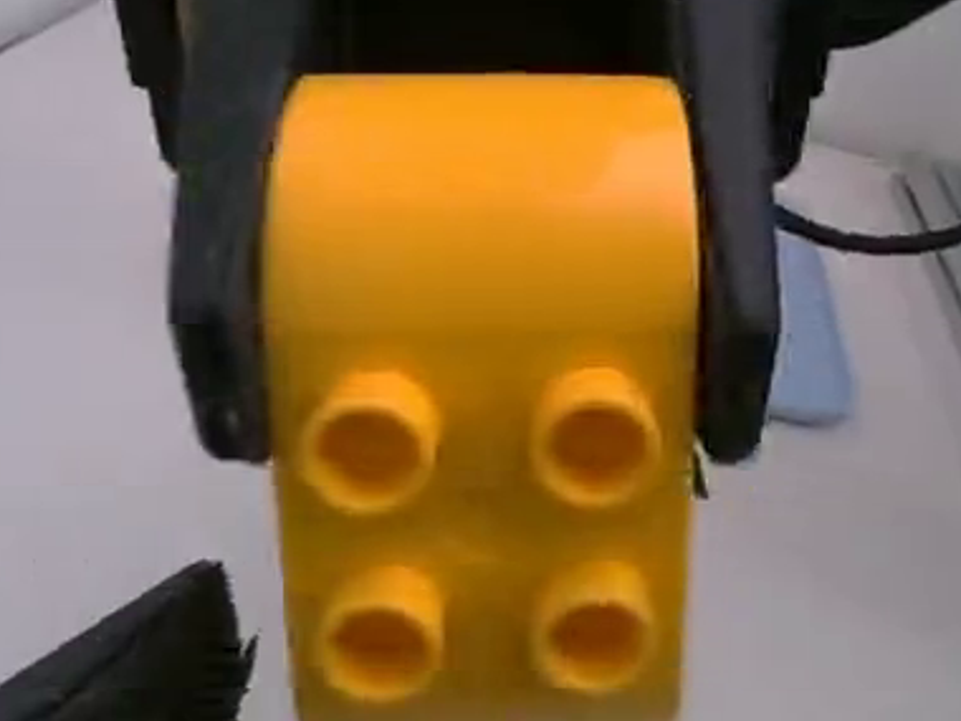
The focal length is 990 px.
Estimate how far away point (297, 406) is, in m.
0.07
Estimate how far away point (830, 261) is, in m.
0.74
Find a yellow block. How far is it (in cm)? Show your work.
Location: (481, 241)
Edges: (271, 414), (691, 414)
Span in the image = 691 − 271 = 420 px
True span ≈ 3.1 cm
Depth = focal length × true span / span in the image = 990 × 3.1 / 420 = 7.3 cm
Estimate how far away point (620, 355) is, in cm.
7.4
